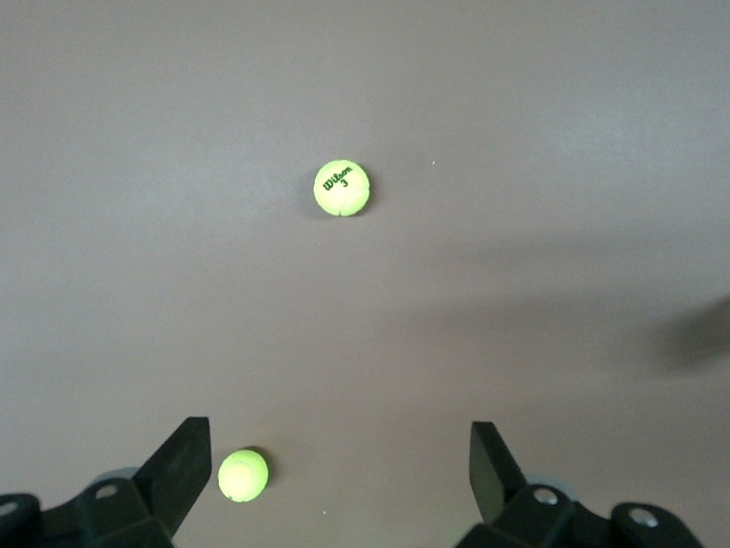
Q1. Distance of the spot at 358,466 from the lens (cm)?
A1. Around 64.7 centimetres.

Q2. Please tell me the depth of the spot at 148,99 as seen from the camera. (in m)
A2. Around 0.571 metres.

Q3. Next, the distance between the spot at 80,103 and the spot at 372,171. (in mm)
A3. Around 393 millimetres.

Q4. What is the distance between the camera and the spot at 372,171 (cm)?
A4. Around 58.0 centimetres.

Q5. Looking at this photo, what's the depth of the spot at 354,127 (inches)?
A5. Around 22.5 inches.

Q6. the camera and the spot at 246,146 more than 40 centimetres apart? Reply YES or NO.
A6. YES.

